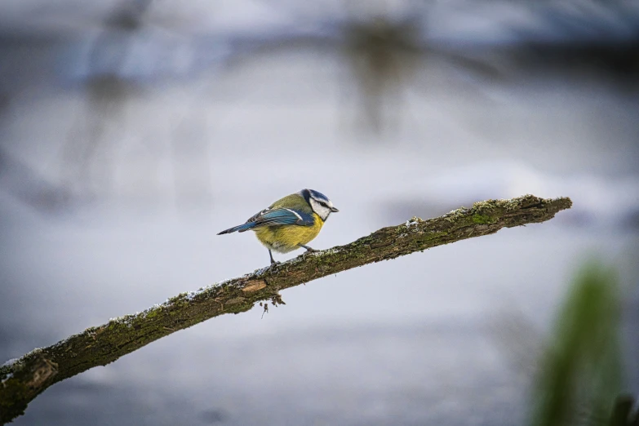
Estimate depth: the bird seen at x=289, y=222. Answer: 632mm
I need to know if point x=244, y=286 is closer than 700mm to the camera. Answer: yep
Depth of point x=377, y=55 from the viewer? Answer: 511mm
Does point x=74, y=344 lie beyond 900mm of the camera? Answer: nope
